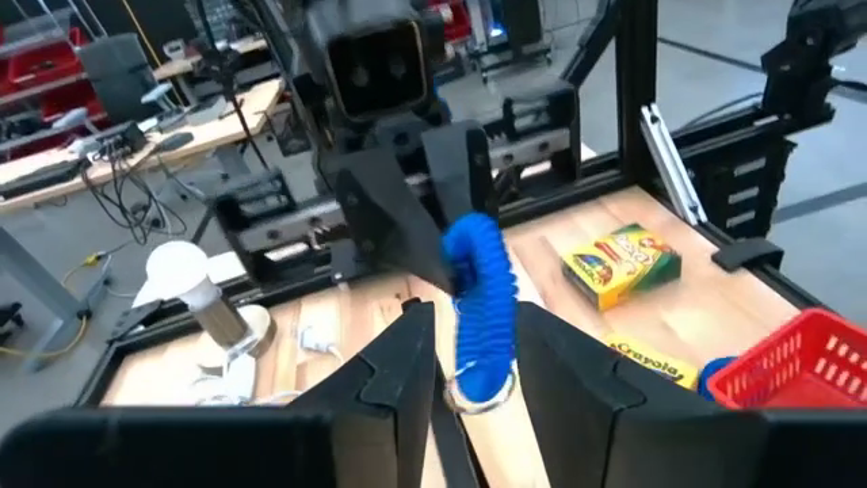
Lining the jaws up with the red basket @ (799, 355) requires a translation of 26 centimeters right and 13 centimeters down.
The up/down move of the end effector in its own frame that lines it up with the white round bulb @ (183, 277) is 13 centimeters down.
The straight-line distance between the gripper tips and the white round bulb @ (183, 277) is 45 centimeters.
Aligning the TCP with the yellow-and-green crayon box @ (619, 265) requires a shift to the right.
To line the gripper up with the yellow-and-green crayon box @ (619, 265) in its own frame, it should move 17 centimeters right and 11 centimeters down.
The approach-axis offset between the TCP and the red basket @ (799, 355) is 18 centimeters.
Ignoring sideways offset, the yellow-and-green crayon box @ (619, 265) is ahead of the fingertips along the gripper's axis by 31 centimeters.
